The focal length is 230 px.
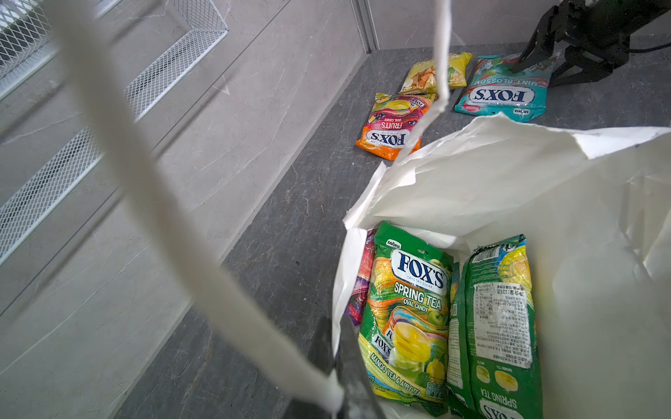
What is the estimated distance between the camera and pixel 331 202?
0.479 meters

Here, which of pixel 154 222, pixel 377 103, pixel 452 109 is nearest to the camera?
pixel 154 222

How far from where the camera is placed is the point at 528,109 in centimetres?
38.3

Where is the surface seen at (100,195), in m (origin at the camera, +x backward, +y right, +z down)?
(-0.362, -0.363, -0.004)

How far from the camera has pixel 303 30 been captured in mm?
553

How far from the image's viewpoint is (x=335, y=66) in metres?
0.656

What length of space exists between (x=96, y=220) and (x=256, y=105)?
0.334 metres

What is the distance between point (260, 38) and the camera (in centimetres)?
48.3

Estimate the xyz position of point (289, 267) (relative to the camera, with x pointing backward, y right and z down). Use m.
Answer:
(-0.440, -0.086, 0.122)

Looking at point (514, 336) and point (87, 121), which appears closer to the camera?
point (514, 336)

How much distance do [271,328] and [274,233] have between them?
17.0cm

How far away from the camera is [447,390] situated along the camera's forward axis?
0.671 ft

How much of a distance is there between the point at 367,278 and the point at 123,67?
0.438m

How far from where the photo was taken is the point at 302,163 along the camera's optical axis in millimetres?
570

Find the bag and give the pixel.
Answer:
(509, 189)

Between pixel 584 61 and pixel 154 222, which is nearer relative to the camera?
pixel 584 61

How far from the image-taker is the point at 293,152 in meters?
0.605

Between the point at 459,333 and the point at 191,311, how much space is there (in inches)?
19.64
